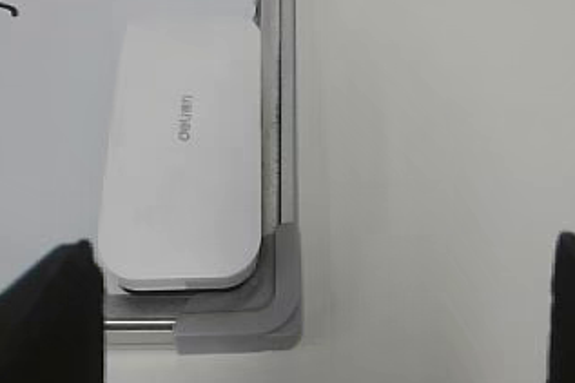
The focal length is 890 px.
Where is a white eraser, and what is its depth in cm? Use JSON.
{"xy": [182, 166], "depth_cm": 34.9}
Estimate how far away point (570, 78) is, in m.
0.434
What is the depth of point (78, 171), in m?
0.381
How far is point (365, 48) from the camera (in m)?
0.440
